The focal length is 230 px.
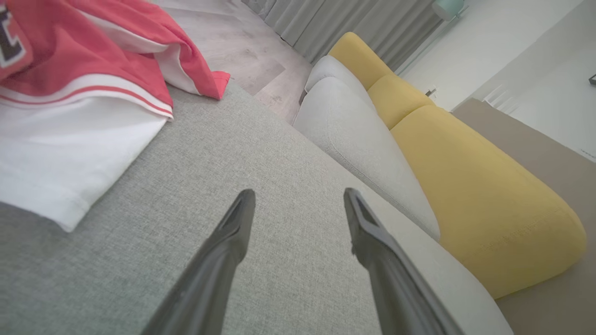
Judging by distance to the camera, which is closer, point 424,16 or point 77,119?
point 77,119

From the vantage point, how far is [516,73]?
1.521 metres

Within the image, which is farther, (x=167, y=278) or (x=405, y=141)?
(x=405, y=141)

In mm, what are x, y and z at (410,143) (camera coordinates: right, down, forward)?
(670, -211, 1352)

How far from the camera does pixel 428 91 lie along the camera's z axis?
218.9cm

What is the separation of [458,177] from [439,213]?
0.179 m

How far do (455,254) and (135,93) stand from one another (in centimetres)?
93.5

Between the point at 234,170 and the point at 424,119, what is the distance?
1495 millimetres

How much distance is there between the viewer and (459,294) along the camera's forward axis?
38.5cm

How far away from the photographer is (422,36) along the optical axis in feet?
10.134

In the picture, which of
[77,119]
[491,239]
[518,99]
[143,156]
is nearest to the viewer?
[77,119]

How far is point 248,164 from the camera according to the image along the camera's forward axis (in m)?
0.239

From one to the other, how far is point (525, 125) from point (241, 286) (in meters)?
1.647

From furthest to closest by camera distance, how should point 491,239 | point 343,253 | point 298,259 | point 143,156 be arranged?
point 491,239
point 343,253
point 298,259
point 143,156

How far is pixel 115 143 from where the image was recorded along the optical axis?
147 mm

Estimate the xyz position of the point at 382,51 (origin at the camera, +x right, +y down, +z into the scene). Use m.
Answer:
(1.229, -1.847, 3.255)

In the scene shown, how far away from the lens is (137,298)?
118mm

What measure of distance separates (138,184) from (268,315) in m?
0.127

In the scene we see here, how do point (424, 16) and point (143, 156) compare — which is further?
point (424, 16)

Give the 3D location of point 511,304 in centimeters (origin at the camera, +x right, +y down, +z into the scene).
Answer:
(76.8, 45.5, 77.8)

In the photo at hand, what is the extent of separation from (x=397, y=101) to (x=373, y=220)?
1994 mm

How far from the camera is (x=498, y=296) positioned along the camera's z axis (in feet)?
2.597

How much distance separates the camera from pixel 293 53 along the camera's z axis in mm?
3025
